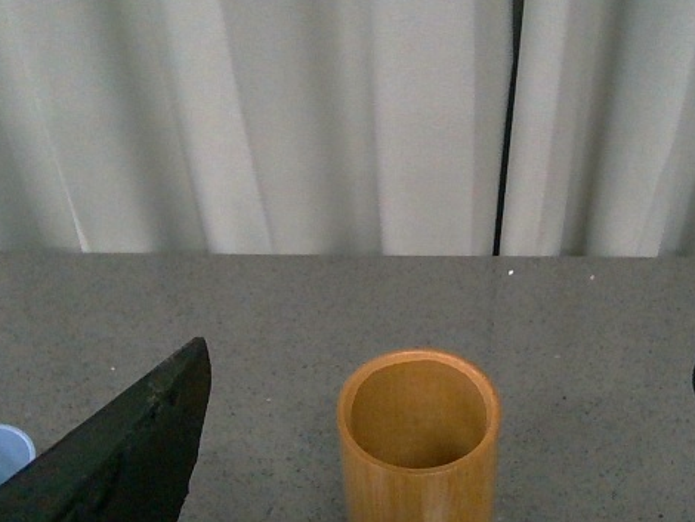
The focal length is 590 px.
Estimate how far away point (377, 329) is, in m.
0.544
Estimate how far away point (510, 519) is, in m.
0.376
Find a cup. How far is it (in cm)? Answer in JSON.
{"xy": [419, 408], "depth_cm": 33.1}
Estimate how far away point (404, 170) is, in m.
0.606
